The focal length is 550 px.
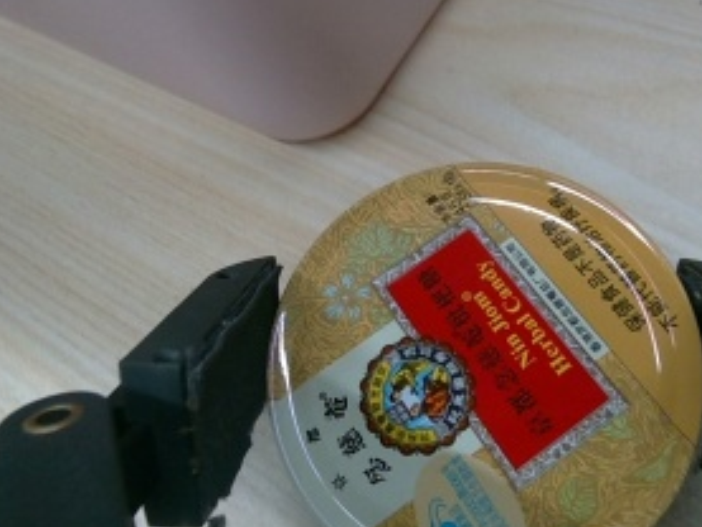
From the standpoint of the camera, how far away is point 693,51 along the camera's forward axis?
0.396 feet

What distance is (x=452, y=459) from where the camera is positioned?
7.9cm

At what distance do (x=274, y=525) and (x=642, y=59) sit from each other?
0.131 m

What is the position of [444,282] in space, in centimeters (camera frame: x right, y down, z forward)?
(1.6, 0.3, 8.9)

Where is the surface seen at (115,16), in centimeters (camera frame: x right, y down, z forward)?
(-4.8, -5.1, 11.9)

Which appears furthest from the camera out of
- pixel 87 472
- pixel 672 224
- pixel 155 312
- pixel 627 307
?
pixel 155 312

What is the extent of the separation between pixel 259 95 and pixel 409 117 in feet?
0.116

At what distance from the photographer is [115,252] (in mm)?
139

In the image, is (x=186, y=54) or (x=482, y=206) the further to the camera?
(x=186, y=54)

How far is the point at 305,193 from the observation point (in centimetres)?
13.1

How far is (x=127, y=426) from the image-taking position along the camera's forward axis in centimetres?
6.8

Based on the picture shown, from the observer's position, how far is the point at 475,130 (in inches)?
5.00

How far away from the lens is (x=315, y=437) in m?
0.086

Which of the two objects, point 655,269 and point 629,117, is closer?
point 655,269

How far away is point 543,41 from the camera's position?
132 mm

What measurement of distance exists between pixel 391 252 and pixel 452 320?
1.6cm

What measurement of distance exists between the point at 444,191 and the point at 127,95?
102 millimetres

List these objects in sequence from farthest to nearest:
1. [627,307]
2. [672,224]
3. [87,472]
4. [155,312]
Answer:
[155,312], [672,224], [627,307], [87,472]

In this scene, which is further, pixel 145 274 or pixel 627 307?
pixel 145 274

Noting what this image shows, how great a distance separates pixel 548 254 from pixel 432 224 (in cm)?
2.0

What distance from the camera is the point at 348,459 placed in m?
0.083

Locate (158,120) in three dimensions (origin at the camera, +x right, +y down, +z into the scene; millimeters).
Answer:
(-49, -37, 150)

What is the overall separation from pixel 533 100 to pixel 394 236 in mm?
59
